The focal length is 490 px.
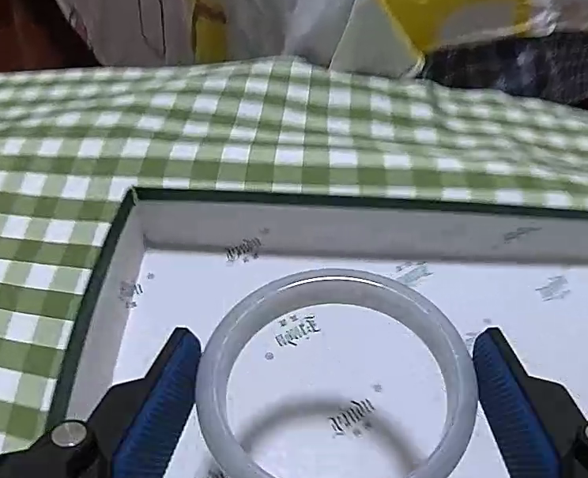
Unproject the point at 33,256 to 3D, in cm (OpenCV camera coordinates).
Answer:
(-13.0, 1.0, 21.9)

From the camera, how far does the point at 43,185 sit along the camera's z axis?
0.813 feet

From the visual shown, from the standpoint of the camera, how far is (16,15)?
5.264 feet

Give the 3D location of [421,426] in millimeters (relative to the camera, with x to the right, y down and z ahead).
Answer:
(47, 71, 169)

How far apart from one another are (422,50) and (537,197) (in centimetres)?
20.3

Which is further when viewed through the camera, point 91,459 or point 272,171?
point 272,171

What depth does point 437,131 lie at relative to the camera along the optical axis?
0.309m

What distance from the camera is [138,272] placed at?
209 millimetres

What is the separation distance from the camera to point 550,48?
1.584ft

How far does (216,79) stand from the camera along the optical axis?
1.076ft

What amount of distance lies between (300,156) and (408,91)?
0.129 meters

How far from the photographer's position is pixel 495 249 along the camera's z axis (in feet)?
0.710

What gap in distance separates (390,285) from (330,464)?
0.077m

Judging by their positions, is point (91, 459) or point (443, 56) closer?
point (91, 459)

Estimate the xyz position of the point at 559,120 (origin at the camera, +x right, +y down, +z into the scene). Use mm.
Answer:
(218, -97, 351)

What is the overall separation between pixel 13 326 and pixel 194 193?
105 mm

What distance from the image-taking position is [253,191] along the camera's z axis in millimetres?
207

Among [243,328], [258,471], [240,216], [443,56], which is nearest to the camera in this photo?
[258,471]

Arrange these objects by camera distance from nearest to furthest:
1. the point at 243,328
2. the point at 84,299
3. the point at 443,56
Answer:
the point at 243,328
the point at 84,299
the point at 443,56

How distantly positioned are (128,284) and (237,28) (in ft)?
1.160

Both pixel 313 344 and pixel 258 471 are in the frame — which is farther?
pixel 313 344

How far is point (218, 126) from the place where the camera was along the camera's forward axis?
28.9 cm

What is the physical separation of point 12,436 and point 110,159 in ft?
0.517
